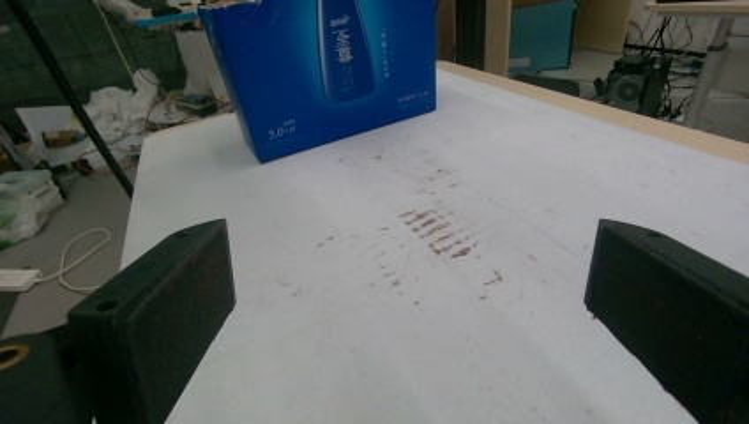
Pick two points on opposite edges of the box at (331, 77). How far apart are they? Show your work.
True size ≈ 24.9 cm
Endpoints: (227, 83), (433, 72)
Size in the image = sqrt((433 - 227)^2 + (83 - 72)^2) = 206 px
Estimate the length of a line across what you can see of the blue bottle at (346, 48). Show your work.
True size ≈ 5.7 cm
Endpoints: (319, 52), (368, 45)
Size in the image = sqrt((368 - 319)^2 + (52 - 45)^2) = 49 px
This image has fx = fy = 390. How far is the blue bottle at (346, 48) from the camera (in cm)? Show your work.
Distance = focal length * true size / size in the image = 390 * 5.7 / 49 = 45.4 cm
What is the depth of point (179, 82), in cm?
307.2
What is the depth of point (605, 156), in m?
0.37
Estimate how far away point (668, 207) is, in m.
0.29
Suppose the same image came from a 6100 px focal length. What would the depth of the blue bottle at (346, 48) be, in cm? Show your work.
Distance = focal length * true size / size in the image = 6100 * 5.7 / 49 = 709.6 cm
